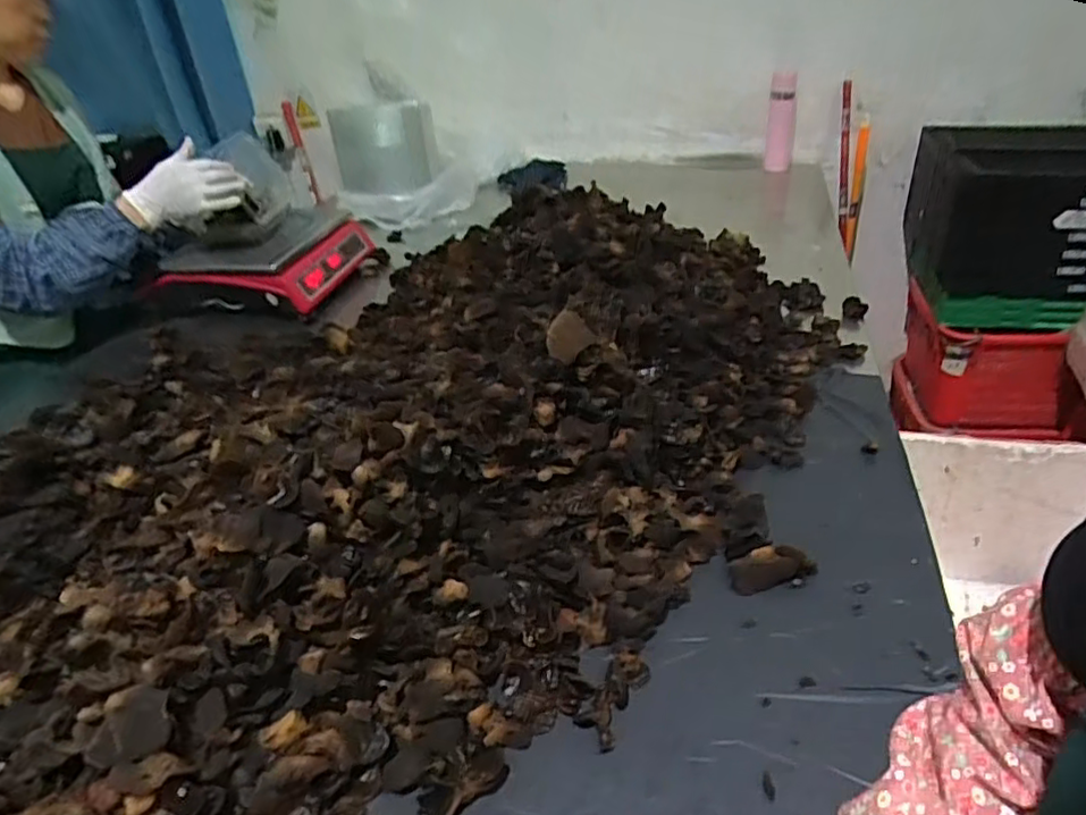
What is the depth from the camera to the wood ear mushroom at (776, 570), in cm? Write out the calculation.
Edge pixels: (730, 586), (812, 561)
Actual size parallel to the image plane ≈ 8.8 cm
Size in the image = √((812 − 730)² + (586 − 561)²) = 86 px
Focal length ≈ 690 px
Depth = focal length × actual size / size in the image = 690 × 8.8 / 86 = 70.6 cm
